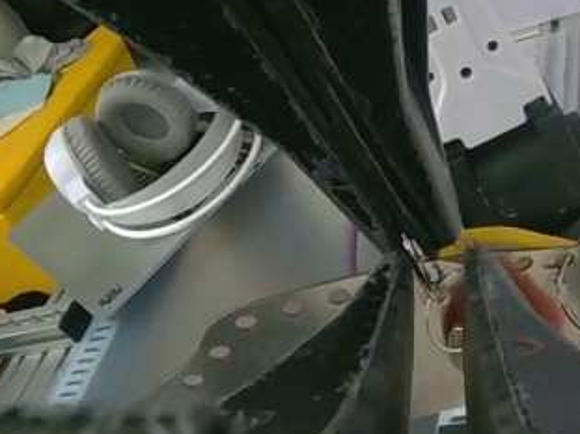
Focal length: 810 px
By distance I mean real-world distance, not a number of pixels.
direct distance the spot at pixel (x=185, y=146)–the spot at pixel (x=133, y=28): 76.1 centimetres
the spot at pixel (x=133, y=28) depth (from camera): 10.6 centimetres
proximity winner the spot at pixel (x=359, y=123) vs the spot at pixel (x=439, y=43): the spot at pixel (x=359, y=123)
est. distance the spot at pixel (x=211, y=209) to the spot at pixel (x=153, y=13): 65.4 centimetres
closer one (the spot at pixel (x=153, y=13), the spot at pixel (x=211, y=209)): the spot at pixel (x=153, y=13)
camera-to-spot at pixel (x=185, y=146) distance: 86.1 centimetres
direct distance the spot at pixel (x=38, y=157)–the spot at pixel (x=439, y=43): 217.8 centimetres
